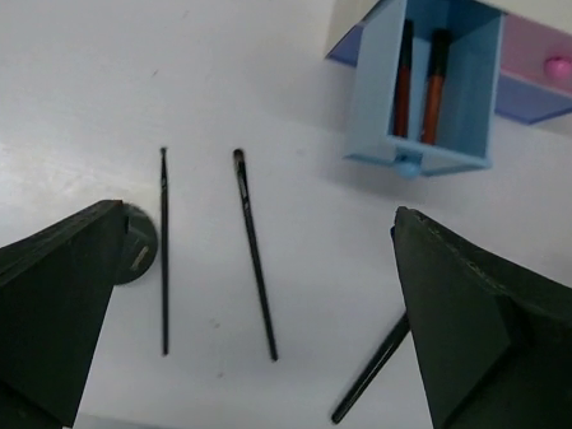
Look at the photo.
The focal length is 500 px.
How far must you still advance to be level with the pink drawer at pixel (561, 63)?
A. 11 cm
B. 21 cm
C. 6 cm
B
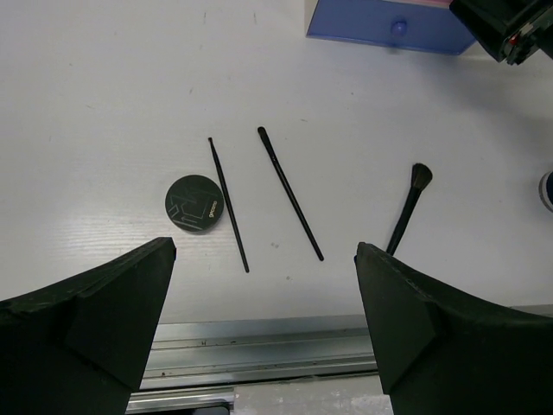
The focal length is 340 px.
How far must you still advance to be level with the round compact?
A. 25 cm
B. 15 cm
B
